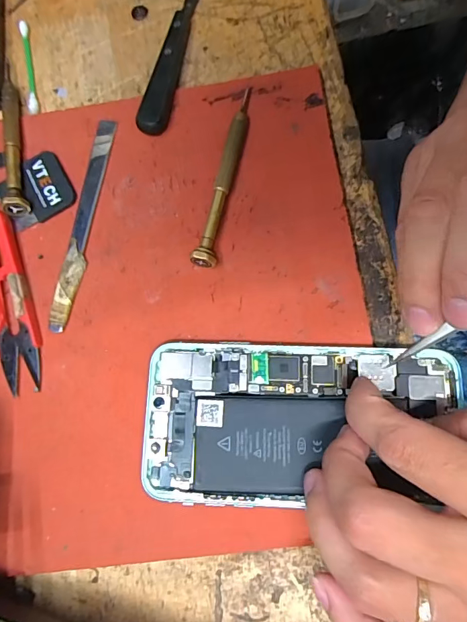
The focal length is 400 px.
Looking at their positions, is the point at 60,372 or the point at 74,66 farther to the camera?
the point at 74,66

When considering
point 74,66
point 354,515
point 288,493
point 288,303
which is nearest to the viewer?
point 354,515

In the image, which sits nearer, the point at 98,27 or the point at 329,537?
the point at 329,537

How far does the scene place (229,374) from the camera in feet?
0.662

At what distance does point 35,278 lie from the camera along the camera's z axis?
22.4 centimetres

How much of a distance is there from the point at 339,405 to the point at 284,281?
6.9cm

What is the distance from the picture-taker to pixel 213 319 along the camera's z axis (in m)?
0.214

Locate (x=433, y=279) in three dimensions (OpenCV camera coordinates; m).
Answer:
(0.079, -0.013, 0.160)

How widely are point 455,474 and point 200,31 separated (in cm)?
27.9

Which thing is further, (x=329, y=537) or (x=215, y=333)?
(x=215, y=333)

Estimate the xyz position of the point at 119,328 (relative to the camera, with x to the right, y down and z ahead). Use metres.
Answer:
(-0.061, 0.009, 0.216)

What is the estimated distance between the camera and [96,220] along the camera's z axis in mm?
229

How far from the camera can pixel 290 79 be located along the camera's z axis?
23.9cm

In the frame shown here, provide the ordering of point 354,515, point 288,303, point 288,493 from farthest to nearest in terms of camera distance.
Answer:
point 288,303, point 288,493, point 354,515

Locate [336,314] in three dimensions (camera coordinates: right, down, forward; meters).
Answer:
(0.053, 0.002, 0.209)

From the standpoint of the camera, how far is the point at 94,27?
0.262 metres

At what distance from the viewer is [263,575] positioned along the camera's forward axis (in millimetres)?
191

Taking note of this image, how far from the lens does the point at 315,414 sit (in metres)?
0.194

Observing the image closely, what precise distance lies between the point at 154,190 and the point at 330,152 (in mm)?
102

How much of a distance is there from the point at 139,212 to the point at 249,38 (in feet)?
0.438

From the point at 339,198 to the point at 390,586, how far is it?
0.177m

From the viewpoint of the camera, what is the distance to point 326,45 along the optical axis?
247mm

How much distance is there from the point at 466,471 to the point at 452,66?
2.827 ft
